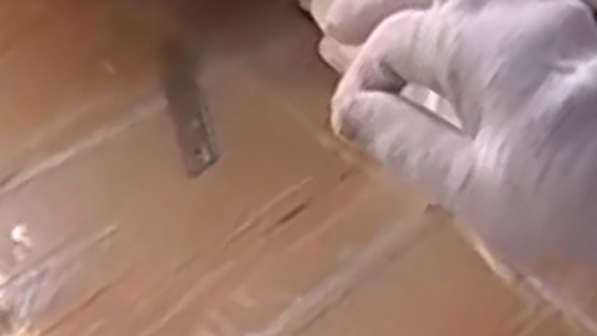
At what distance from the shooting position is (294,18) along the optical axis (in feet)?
2.07

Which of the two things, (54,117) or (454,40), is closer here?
(454,40)

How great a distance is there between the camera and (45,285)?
496mm

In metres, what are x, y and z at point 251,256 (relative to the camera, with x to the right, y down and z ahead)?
(-0.021, 0.039, 0.517)

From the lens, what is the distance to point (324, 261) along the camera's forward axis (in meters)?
0.51

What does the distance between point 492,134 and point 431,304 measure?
136 mm

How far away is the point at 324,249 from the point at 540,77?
0.569ft

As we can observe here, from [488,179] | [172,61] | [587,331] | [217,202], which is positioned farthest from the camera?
[172,61]

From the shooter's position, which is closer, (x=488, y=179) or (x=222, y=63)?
(x=488, y=179)

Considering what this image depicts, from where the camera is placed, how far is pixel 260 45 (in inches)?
24.45

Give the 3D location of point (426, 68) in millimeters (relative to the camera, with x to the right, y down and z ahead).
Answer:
(42, -33, 382)

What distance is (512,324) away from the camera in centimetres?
48.2

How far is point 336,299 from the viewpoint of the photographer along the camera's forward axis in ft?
1.61

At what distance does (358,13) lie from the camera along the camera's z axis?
16.53 inches

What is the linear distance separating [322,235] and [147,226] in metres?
0.08

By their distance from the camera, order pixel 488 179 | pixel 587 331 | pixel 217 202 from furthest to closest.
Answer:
pixel 217 202 > pixel 587 331 > pixel 488 179

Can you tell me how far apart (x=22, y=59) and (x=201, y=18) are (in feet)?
0.33

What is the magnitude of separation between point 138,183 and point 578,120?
0.24 m

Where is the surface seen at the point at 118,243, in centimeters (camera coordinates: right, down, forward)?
(-8.1, 3.4, 51.9)

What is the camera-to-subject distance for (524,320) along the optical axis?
48.3cm

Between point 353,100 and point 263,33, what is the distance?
9.34 inches

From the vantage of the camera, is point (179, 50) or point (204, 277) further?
point (179, 50)

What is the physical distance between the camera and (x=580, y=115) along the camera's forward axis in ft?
1.19
